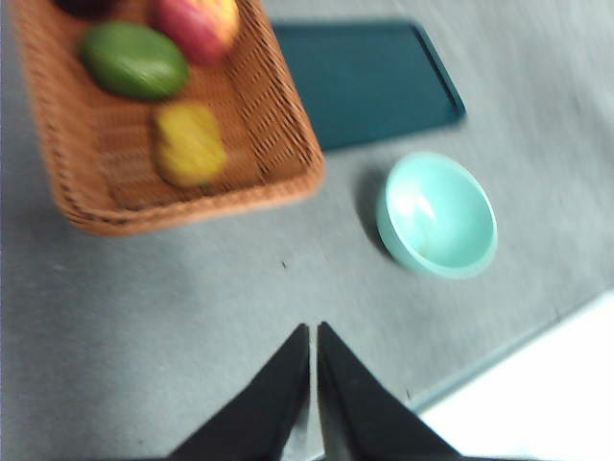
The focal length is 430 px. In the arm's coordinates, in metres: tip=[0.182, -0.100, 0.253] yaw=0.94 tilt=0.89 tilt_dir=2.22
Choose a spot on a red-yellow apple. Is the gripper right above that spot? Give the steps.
Red-yellow apple: pixel (203, 26)
Going straight down, the gripper lands at: (209, 411)
Offset right in the image ≈ -0.047 m
Offset up in the image ≈ 0.285 m
Image right, in the arm's axes = (cos(yaw), sin(yaw)) = (cos(0.94), sin(0.94)) = (0.590, 0.808)
Image up, in the arm's axes = (-sin(yaw), cos(yaw)) = (-0.808, 0.590)
Move = offset right · image right + offset up · image up = -0.047 · (0.590, 0.808) + 0.285 · (-0.808, 0.590) = (-0.258, 0.130) m
Target = tip + move = (0.182, -0.100) + (-0.258, 0.130) = (-0.076, 0.030) m
Distance to move = √((-0.258)² + 0.130²) = 0.289 m
Lined up (within 0.02 m)? 0.289 ≥ 0.02, so no
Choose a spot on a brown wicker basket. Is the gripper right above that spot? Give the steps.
Brown wicker basket: pixel (109, 191)
Going straight down, the gripper lands at: (209, 411)
Offset right in the image ≈ -0.096 m
Offset up in the image ≈ 0.153 m
Image right, in the arm's axes = (cos(yaw), sin(yaw)) = (cos(0.94), sin(0.94)) = (0.590, 0.808)
Image up, in the arm's axes = (-sin(yaw), cos(yaw)) = (-0.808, 0.590)
Move = offset right · image right + offset up · image up = -0.096 · (0.590, 0.808) + 0.153 · (-0.808, 0.590) = (-0.180, 0.013) m
Target = tip + move = (0.182, -0.100) + (-0.180, 0.013) = (0.002, -0.087) m
Distance to move = √((-0.180)² + 0.013²) = 0.180 m
Lined up (within 0.02 m)? 0.180 ≥ 0.02, so no
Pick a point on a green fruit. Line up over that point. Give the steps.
Green fruit: pixel (132, 61)
Going straight down, the gripper lands at: (209, 411)
Offset right in the image ≈ -0.093 m
Offset up in the image ≈ 0.238 m
Image right, in the arm's axes = (cos(yaw), sin(yaw)) = (cos(0.94), sin(0.94)) = (0.590, 0.808)
Image up, in the arm's axes = (-sin(yaw), cos(yaw)) = (-0.808, 0.590)
Move = offset right · image right + offset up · image up = -0.093 · (0.590, 0.808) + 0.238 · (-0.808, 0.590) = (-0.247, 0.065) m
Target = tip + move = (0.182, -0.100) + (-0.247, 0.065) = (-0.065, -0.035) m
Distance to move = √((-0.247)² + 0.065²) = 0.255 m
Lined up before the move (within 0.02 m)? 0.255 ≥ 0.02, so no
